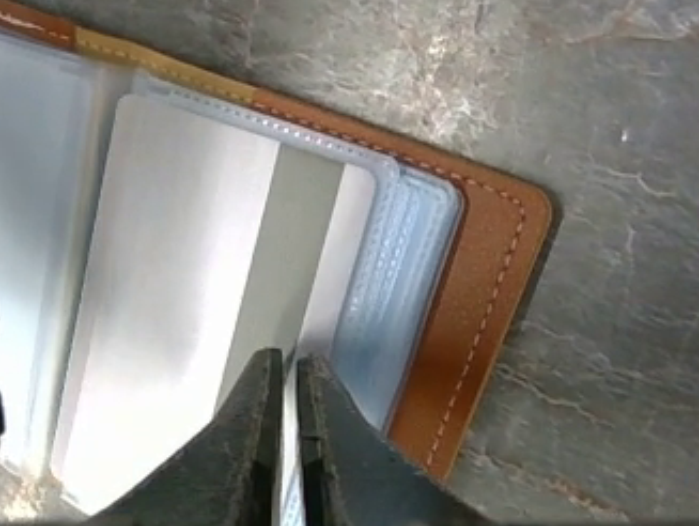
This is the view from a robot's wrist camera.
What's the distance to the pale credit card located at (165, 291) from the camera position?
Options: 28.6 cm | 49.9 cm | 16.4 cm
Answer: 16.4 cm
How far away does pixel (142, 236) sit from the point where this was shot?
Options: 29.0 cm | 16.5 cm | 9.4 cm | 51.0 cm
Answer: 16.5 cm
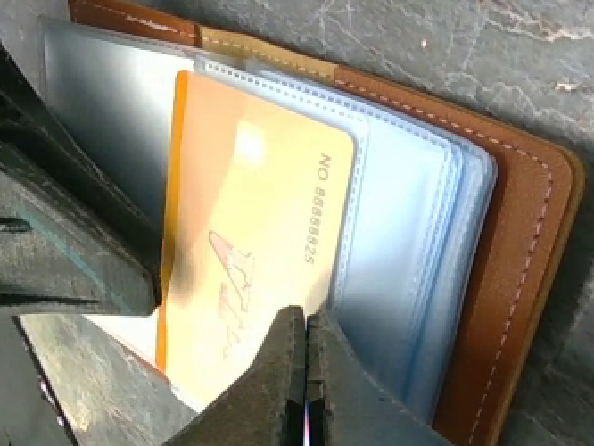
What's the distance to the orange-yellow plastic credit card located at (257, 247) from the camera position?
Options: 26.7 cm | 44.8 cm | 15.9 cm | 9.5 cm
Answer: 15.9 cm
How far away does pixel (272, 140) sit from the point where this was shot?
Options: 23.0 cm | 35.6 cm | 55.0 cm | 14.9 cm
Answer: 14.9 cm
